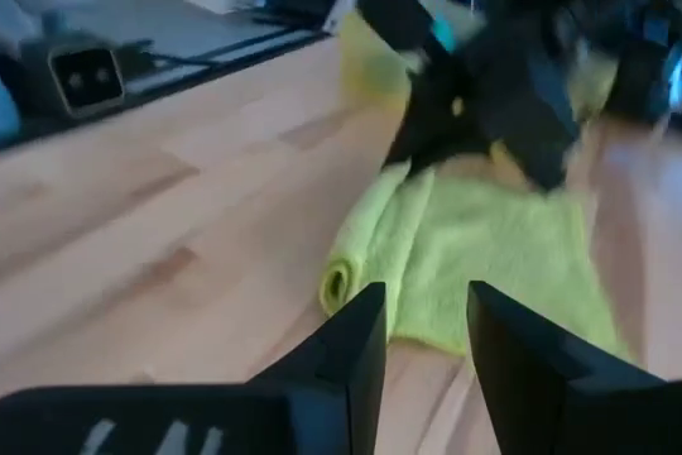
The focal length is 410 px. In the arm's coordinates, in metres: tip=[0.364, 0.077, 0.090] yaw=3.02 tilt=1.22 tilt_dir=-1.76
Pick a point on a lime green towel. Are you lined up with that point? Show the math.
Lime green towel: pixel (437, 233)
Going straight down, the gripper lands at: (367, 448)
Gap right in the image ≈ 0.041 m
Gap up in the image ≈ 0.139 m
Image right, in the arm's axes = (cos(yaw), sin(yaw)) = (cos(3.02), sin(3.02)) = (-0.993, 0.121)
Image up, in the arm's axes = (-sin(yaw), cos(yaw)) = (-0.121, -0.993)
Move = gap right × image right + gap up × image up = 0.041 × (-0.993, 0.121) + 0.139 × (-0.121, -0.993) = (-0.058, -0.133) m
New position = tip + move = (0.364, 0.077) + (-0.058, -0.133) = (0.306, -0.056) m
Length of the move = √((-0.058)² + (-0.133)²) = 0.145 m
Lined up (within 0.02 m)? 0.145 ≥ 0.02, so no
